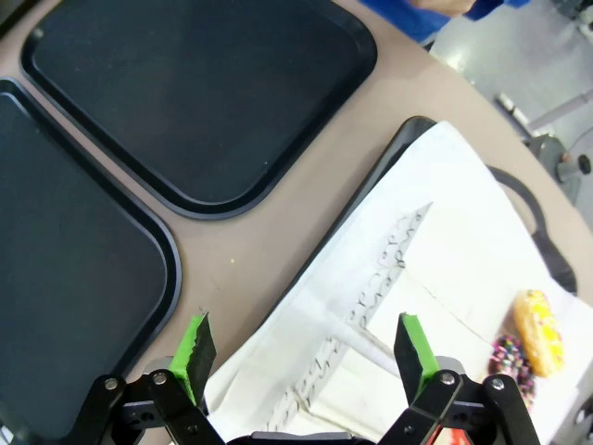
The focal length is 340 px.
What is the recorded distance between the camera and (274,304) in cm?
25.4

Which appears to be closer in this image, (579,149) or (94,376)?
(94,376)

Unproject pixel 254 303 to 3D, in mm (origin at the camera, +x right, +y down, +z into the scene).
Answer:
(-33, 57, 252)

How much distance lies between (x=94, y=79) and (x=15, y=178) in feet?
0.395

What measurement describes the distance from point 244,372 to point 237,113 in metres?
0.203

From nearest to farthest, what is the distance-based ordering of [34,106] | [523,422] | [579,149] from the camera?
[523,422] < [34,106] < [579,149]

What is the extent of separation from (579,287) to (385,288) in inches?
11.73

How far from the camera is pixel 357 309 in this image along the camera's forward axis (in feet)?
0.749

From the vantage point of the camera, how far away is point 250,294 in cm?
25.2

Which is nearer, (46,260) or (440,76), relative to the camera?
(46,260)

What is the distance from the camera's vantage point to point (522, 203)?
0.302 m

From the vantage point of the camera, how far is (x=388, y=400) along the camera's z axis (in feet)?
0.721

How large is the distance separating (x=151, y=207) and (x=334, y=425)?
214mm

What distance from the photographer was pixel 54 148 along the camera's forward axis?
0.241 m

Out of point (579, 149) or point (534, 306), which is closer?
point (534, 306)

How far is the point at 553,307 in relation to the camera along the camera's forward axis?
0.898 ft

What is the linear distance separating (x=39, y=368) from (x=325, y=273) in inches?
10.31

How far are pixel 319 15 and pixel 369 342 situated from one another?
0.308m

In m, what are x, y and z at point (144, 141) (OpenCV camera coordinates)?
(-0.128, -0.073, 0.254)

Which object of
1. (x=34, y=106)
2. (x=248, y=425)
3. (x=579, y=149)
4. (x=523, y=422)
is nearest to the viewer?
(x=523, y=422)

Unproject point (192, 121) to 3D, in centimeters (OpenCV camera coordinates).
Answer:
(-8.8, -9.0, 26.3)

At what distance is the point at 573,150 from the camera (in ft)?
4.198

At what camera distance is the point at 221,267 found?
252 millimetres
